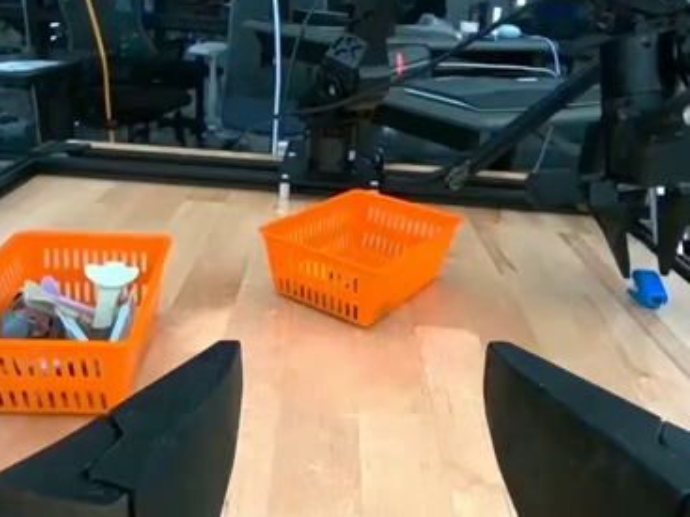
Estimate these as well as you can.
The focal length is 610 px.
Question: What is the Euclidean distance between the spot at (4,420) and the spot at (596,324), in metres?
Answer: 0.444 metres

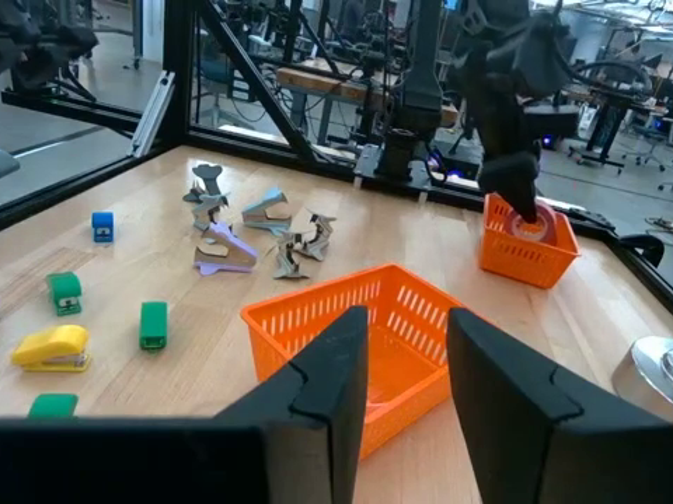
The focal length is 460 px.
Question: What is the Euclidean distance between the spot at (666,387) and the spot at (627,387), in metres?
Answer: 0.030 metres

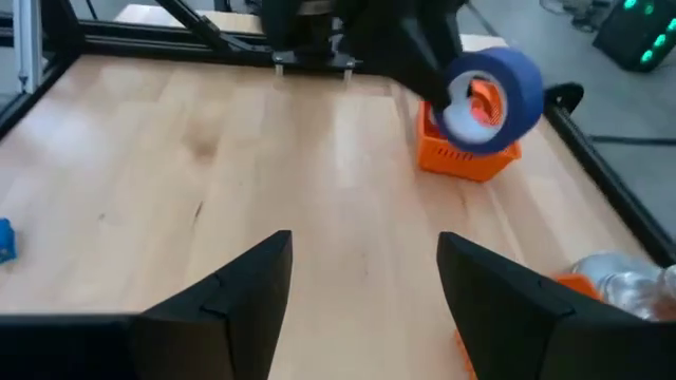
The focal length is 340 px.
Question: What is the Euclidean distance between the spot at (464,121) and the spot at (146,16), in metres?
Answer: 0.614 metres

